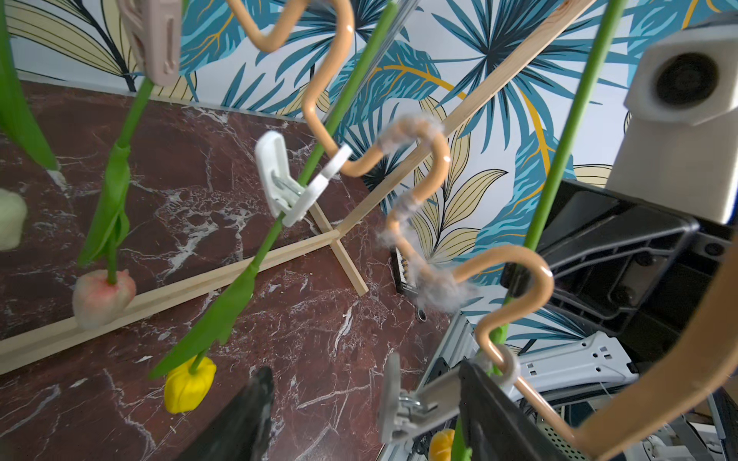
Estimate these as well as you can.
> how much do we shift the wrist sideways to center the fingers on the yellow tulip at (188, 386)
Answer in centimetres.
left 14
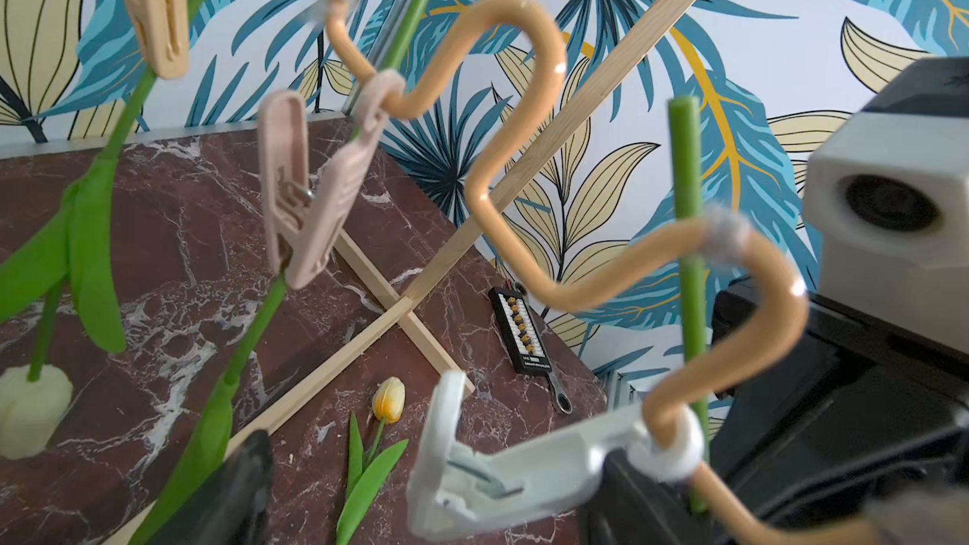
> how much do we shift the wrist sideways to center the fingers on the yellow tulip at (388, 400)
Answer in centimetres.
left 4
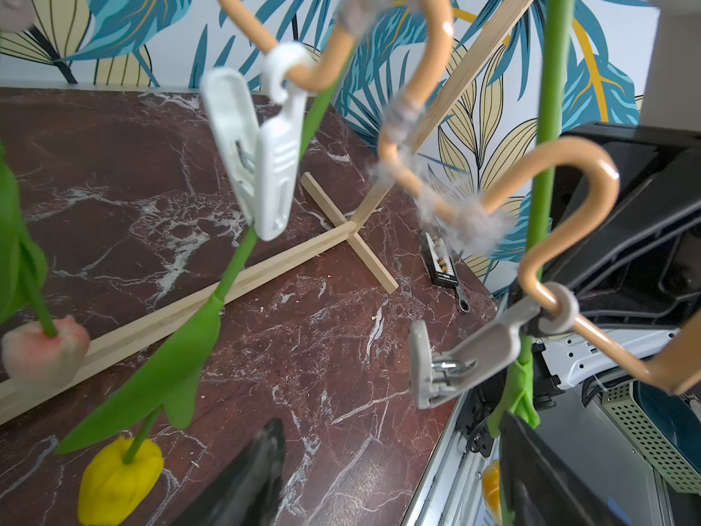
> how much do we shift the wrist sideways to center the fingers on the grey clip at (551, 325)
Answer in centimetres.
right 5
